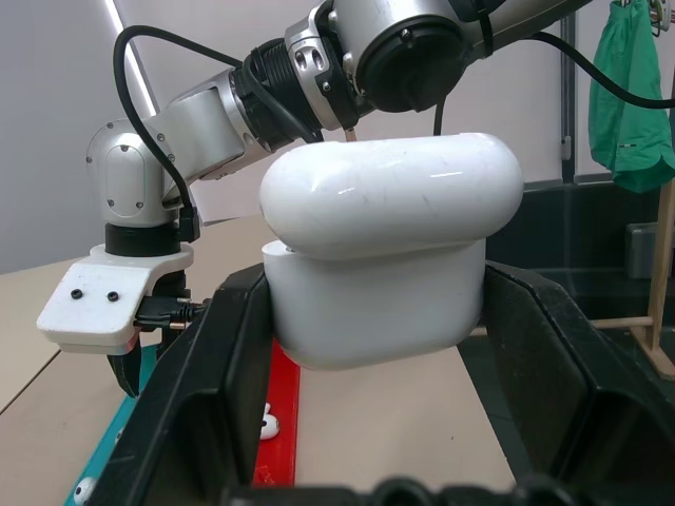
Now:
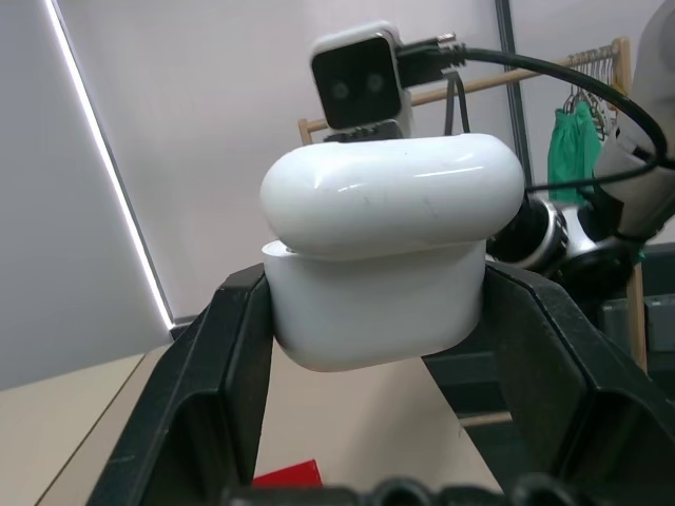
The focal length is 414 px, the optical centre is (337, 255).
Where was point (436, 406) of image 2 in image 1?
hidden
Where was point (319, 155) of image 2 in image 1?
on the gripper
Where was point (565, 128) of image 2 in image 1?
[618, 23]
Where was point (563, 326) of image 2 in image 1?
on the gripper
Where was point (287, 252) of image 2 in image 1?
on the gripper
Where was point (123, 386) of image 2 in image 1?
hidden
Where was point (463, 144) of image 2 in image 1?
on the gripper
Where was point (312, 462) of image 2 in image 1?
hidden
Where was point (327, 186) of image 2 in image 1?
moved
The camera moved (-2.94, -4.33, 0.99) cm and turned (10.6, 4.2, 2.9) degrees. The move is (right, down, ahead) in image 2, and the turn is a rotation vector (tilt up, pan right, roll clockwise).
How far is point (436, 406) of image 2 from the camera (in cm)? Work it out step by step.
Same point in image 1: hidden, so can't triangulate
Estimated depth ≈ 36.7 cm
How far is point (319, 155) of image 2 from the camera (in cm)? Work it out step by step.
Same point in image 1: it moves with the camera, so can't triangulate
Estimated depth ≈ 7.4 cm
